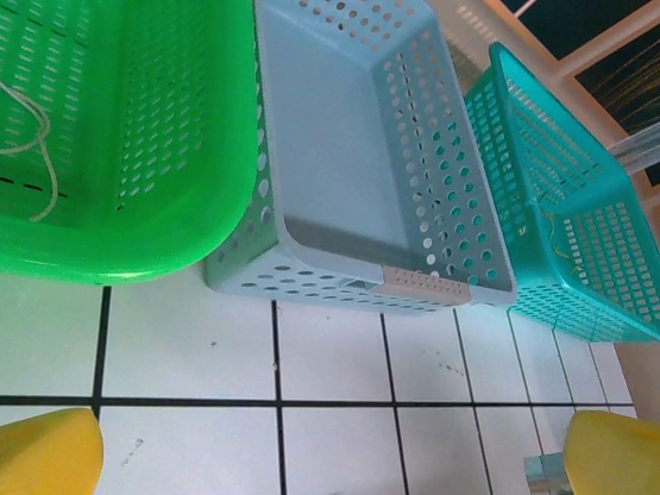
- In three-dimensional space, how far apart are the surface at (477, 353) and the surface at (37, 212)? A rough figure will do.
- 36 centimetres
- The surface at (450, 471) is how far from the camera? A rough figure will do.
- 34 centimetres
- Depth to the surface at (37, 212), please. A rough figure will do.
- 21 centimetres
- From where the camera sits, does the surface at (477, 353) lie nearer than the surface at (13, 482)? Answer yes or no.
- no
- Report the depth value at the surface at (194, 489). A rough figure will do.
- 22 centimetres
